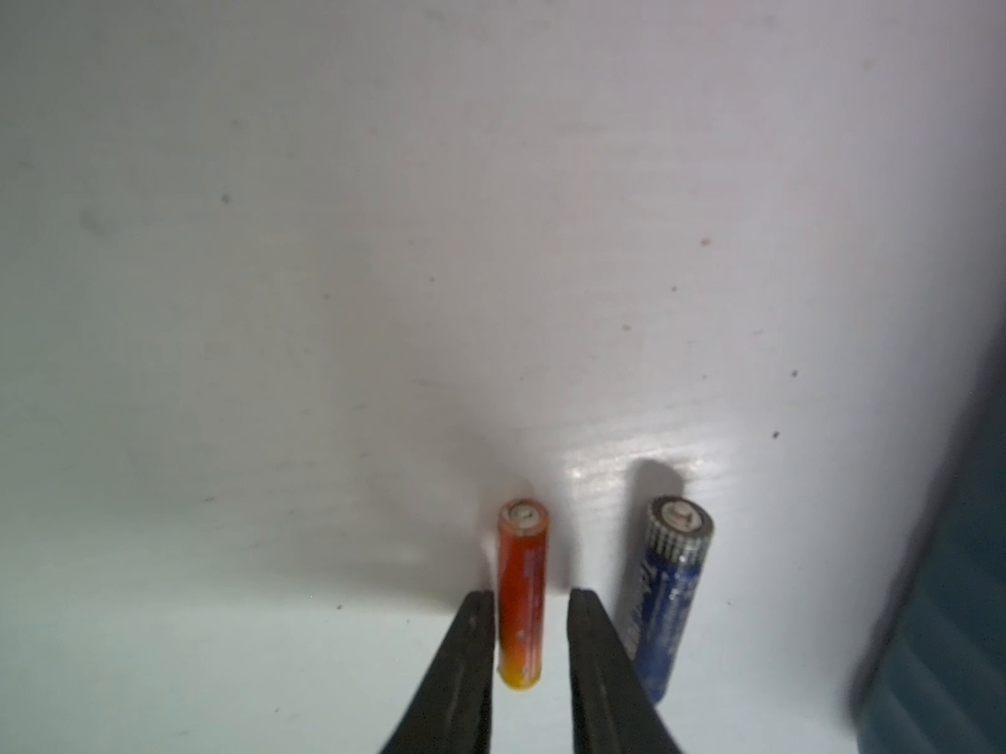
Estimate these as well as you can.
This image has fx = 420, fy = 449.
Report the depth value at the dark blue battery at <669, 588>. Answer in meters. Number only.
0.087
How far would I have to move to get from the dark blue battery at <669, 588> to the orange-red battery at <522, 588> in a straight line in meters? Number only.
0.030
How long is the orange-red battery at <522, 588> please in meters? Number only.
0.044
